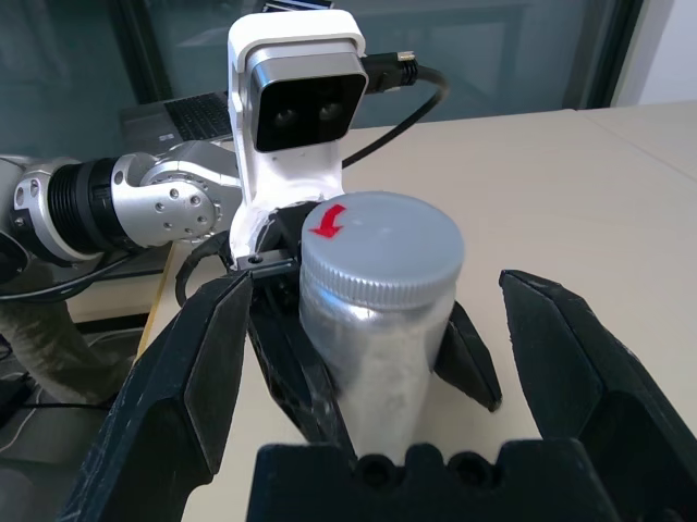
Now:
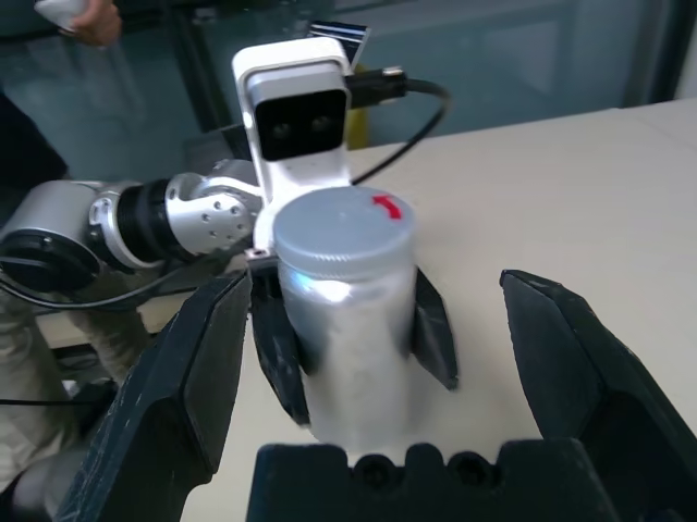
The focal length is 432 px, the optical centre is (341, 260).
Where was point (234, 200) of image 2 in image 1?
[194, 188]
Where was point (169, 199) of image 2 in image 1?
[115, 184]
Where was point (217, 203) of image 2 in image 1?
[173, 191]
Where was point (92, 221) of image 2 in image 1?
[17, 205]
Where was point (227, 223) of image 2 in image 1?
[185, 214]
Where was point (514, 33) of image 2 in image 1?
[465, 30]
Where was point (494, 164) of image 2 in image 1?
[450, 160]
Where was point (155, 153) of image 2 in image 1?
[82, 126]
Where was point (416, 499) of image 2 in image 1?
on the gripper
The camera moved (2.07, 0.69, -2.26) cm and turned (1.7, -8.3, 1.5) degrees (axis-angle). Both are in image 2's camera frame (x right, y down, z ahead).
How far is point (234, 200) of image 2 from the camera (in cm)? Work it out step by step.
Match in image 1: (194, 188)
Lens distortion: small
Corrected for the turn = (194, 188) rotated by (-1.7, 8.3, -1.5) degrees = (260, 206)
Disparity in x = 260 - 234 = 26 px
Pixels from centre = 260 - 341 = -81 px
Depth = (focal length * move right - pixels from centre * move ahead) / disparity = (432 * 2.07 - (-81) * (-2.26)) / 26 = (894.24 - 183.06) / 26 = 711.18 / 26 = 27.4 cm
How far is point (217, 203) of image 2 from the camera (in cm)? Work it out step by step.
Match in image 1: (173, 191)
Lens distortion: small
Corrected for the turn = (173, 191) rotated by (-1.7, 8.3, -1.5) degrees = (241, 210)
Disparity in x = 241 - 217 = 24 px
Pixels from centre = 241 - 341 = -100 px
Depth = (focal length * move right - pixels from centre * move ahead) / disparity = (432 * 2.07 - (-100) * (-2.26)) / 24 = (894.24 - 226) / 24 = 668.24 / 24 = 27.8 cm
